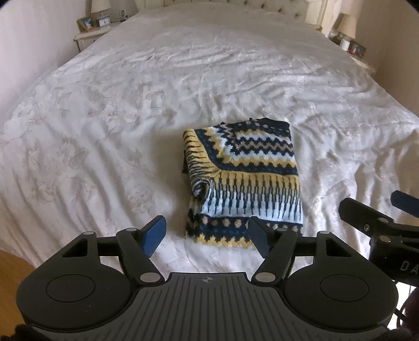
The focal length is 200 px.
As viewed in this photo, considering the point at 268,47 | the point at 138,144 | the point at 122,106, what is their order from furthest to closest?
the point at 268,47
the point at 122,106
the point at 138,144

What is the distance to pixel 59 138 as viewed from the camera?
0.370 meters

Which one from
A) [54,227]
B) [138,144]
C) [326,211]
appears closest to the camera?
[54,227]

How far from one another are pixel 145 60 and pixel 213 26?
2.043ft

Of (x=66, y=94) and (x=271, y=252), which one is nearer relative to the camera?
(x=271, y=252)

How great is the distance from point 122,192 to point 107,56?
66.9 cm

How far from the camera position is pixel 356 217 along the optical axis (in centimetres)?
10.6

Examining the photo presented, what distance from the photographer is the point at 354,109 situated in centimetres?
50.0

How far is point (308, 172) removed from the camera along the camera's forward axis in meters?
0.373

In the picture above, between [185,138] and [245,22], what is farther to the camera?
[245,22]

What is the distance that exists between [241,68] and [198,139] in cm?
41.1

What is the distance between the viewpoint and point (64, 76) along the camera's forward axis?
20.77 inches

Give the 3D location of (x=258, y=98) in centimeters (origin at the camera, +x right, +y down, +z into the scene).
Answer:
(14.0, -21.6, 50.9)

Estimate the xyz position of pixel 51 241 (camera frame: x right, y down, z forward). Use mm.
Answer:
(-283, 119, 253)

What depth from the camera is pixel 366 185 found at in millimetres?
366

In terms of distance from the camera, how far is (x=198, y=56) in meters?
0.634

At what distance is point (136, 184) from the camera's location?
32.6 cm

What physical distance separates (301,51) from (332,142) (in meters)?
0.725

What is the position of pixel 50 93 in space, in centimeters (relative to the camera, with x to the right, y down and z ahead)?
(-54.1, -28.2, 46.1)

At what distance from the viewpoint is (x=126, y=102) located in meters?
0.454

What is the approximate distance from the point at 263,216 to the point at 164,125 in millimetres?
283

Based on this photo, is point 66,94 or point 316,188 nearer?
point 316,188

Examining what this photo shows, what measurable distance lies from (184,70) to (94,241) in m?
0.606
